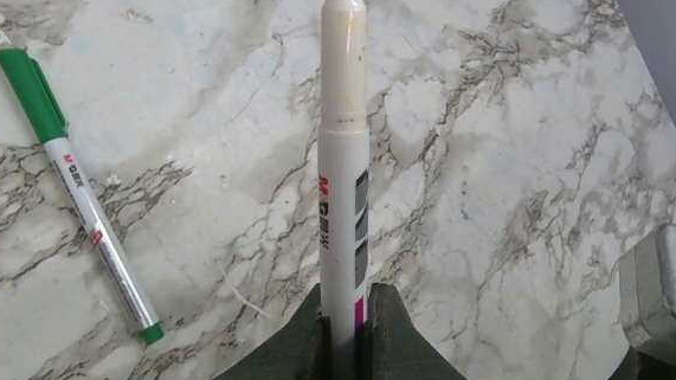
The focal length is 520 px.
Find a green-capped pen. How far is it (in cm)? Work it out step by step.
Location: (20, 68)
Edges: (9, 46), (159, 339)
Apparent size = √((159 − 9)² + (339 − 46)²) = 329 px
True size ≈ 14.2 cm
Distance = focal length × true size / apparent size = 520 × 14.2 / 329 = 22.4 cm
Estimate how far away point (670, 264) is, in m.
0.16
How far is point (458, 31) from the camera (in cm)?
41.5
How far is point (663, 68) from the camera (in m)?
0.65
